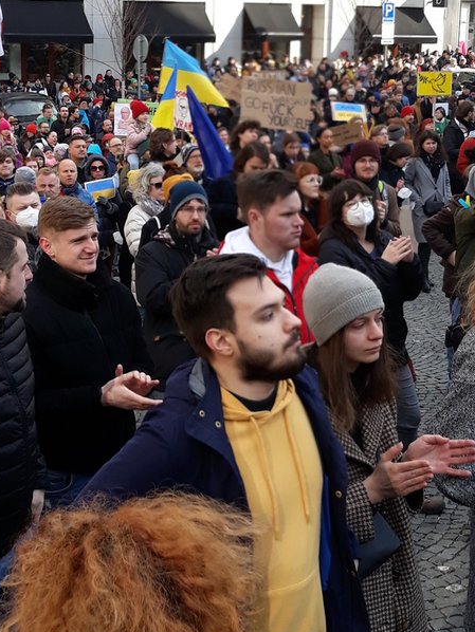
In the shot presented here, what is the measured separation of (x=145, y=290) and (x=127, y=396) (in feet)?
6.38

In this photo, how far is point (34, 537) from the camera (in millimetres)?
1757

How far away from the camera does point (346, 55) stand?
34.0m

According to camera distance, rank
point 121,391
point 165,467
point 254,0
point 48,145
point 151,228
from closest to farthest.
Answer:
point 165,467 < point 121,391 < point 151,228 < point 48,145 < point 254,0

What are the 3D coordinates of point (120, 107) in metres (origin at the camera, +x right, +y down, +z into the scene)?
(-1.65, -2.95, 13.91)

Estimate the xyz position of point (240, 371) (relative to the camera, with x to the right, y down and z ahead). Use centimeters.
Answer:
(1, 14, 254)

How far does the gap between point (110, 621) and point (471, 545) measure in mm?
2310

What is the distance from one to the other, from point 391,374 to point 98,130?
14707mm

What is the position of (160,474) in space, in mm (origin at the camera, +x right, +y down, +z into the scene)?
(-188, 376, 2450)

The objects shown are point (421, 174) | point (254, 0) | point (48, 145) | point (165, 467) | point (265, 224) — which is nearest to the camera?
point (165, 467)

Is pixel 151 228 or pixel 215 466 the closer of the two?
pixel 215 466

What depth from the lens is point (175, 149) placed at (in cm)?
876

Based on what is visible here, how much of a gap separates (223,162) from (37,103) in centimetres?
1273

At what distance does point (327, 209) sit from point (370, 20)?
31671mm

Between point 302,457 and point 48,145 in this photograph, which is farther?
point 48,145

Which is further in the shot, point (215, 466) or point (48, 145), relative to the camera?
point (48, 145)

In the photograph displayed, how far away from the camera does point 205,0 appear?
1254 inches

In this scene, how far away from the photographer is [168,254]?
5307 millimetres

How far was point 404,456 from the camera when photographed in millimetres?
3124

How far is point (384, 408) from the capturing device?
3098 millimetres

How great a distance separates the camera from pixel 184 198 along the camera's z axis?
5.92 m

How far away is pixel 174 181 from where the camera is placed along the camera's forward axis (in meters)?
7.23

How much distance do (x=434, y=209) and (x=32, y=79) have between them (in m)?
21.9
